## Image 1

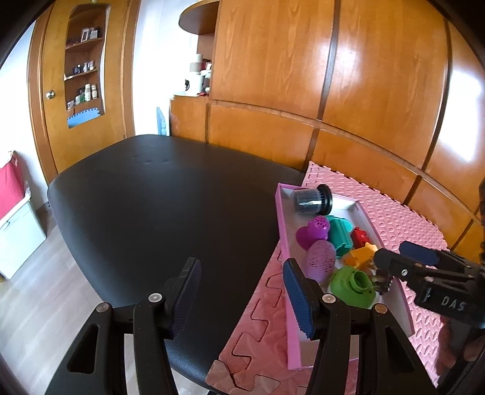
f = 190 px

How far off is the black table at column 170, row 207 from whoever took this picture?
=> From the viewpoint of this photo, the black table at column 170, row 207 is 13.8 in away.
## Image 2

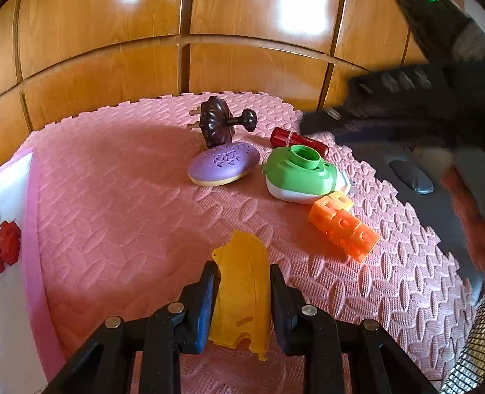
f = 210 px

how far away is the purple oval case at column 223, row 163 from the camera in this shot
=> The depth of the purple oval case at column 223, row 163 is 6.6 in.
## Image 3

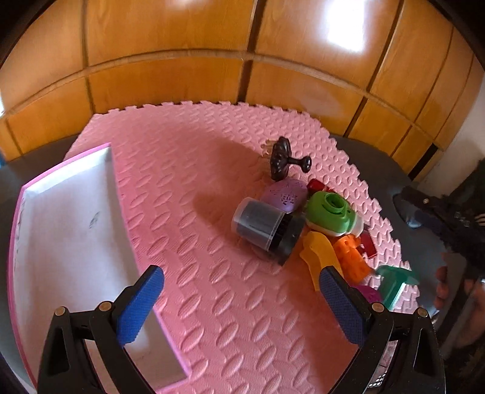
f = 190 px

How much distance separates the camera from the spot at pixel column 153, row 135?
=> The distance between the camera and the spot at pixel column 153, row 135 comes out to 10.9 in.
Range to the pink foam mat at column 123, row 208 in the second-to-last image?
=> The depth at the pink foam mat at column 123, row 208 in the second-to-last image is 6.1 in.
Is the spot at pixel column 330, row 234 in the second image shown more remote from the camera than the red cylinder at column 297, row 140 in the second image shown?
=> No
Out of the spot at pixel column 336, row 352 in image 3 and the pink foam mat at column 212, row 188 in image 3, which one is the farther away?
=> Out of the spot at pixel column 336, row 352 in image 3 and the pink foam mat at column 212, row 188 in image 3, the one further from the camera is the pink foam mat at column 212, row 188 in image 3.
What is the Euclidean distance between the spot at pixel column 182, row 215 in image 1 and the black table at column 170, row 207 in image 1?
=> The black table at column 170, row 207 in image 1 lies at a distance from the spot at pixel column 182, row 215 in image 1 of about 1.6 in.
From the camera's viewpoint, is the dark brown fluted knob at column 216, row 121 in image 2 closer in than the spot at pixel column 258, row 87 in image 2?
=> Yes
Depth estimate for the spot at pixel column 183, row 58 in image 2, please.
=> Seen from the camera, the spot at pixel column 183, row 58 in image 2 lies at a depth of 13.9 in.
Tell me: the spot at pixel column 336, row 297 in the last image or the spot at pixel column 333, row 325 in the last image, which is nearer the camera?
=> Of the spot at pixel column 336, row 297 in the last image and the spot at pixel column 333, row 325 in the last image, nearest the camera position is the spot at pixel column 336, row 297 in the last image.
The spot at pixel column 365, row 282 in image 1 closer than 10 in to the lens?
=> Yes
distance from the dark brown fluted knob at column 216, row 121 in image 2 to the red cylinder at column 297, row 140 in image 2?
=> Between the dark brown fluted knob at column 216, row 121 in image 2 and the red cylinder at column 297, row 140 in image 2, the distance is 3.8 in.
